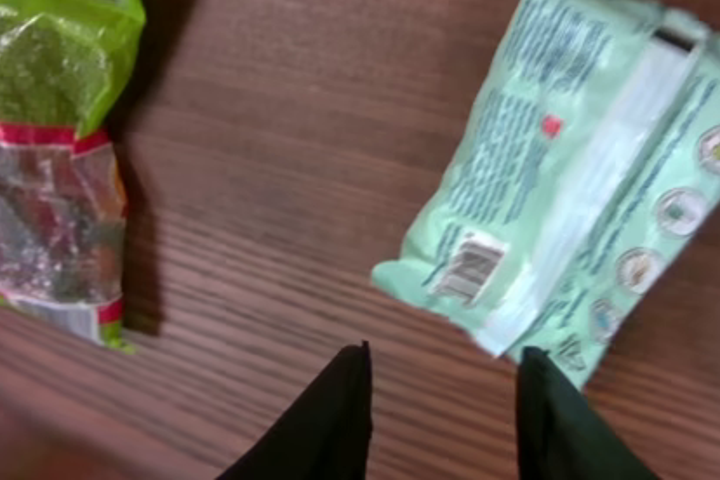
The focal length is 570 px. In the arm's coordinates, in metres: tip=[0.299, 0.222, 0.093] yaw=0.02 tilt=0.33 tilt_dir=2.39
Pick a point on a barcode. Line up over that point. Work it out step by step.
Barcode: pixel (477, 256)
Going straight down, the gripper lands at: (503, 240)
Gap right in the picture ≈ -0.008 m
Gap up in the picture ≈ -0.006 m
Picture right, in the arm's axes = (cos(yaw), sin(yaw)) = (cos(0.02), sin(0.02)) = (1.000, 0.020)
Picture up, in the arm's axes = (-sin(yaw), cos(yaw)) = (-0.020, 1.000)
Move = gap right · picture right + gap up · picture up = -0.008 · (1.000, 0.020) + (-0.006) · (-0.020, 1.000) = (-0.008, -0.006) m
New position = tip + move = (0.299, 0.222) + (-0.008, -0.006) = (0.291, 0.216) m
Distance to move = √((-0.008)² + (-0.006)²) = 0.010 m
Already lined up (within 0.02 m)? 0.010 < 0.02, so yes
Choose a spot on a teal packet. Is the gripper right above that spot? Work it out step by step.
Teal packet: pixel (628, 103)
Going straight down, the gripper lands at: (503, 240)
Gap right in the picture ≈ 0.031 m
Gap up in the picture ≈ 0.041 m
Picture right, in the arm's axes = (cos(yaw), sin(yaw)) = (cos(0.02), sin(0.02)) = (1.000, 0.020)
Picture up, in the arm's axes = (-sin(yaw), cos(yaw)) = (-0.020, 1.000)
Move = gap right · picture right + gap up · picture up = 0.031 · (1.000, 0.020) + 0.041 · (-0.020, 1.000) = (0.030, 0.042) m
New position = tip + move = (0.299, 0.222) + (0.030, 0.042) = (0.329, 0.264) m
Distance to move = √(0.030² + 0.042²) = 0.052 m
Lined up (within 0.02 m)? 0.052 ≥ 0.02, so no
